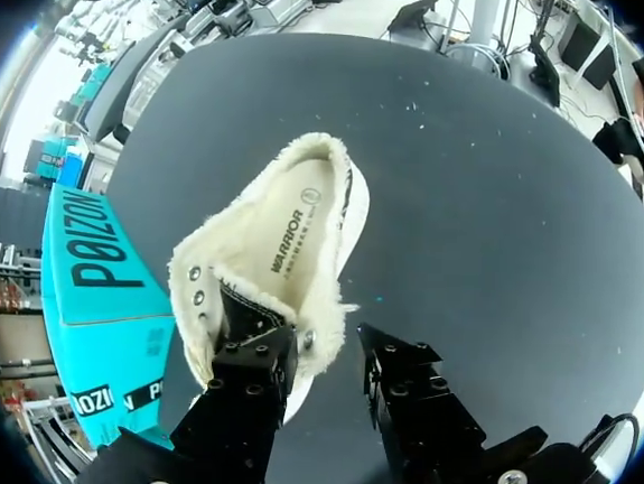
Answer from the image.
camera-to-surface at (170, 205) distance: 26.5cm
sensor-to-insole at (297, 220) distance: 17.6cm
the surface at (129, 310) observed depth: 17.7cm
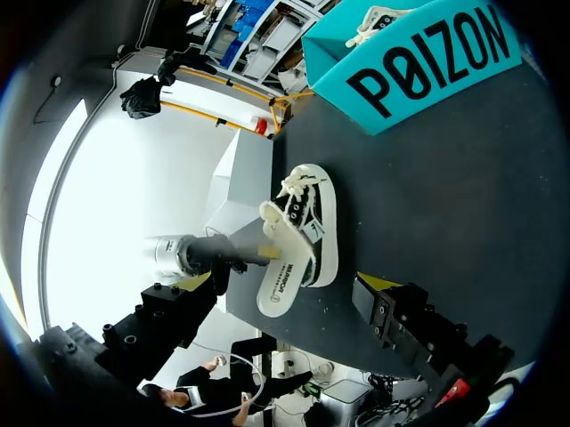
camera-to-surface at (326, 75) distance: 19.8cm
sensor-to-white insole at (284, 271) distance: 30.0cm
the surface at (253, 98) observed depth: 211.2cm
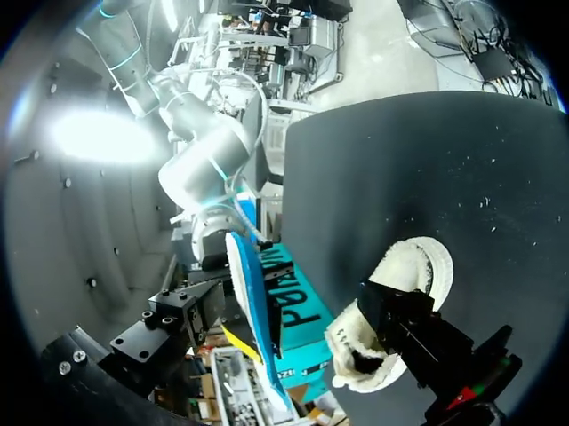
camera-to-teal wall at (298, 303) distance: 39.8cm
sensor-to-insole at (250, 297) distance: 8.6cm
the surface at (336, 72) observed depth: 121.5cm
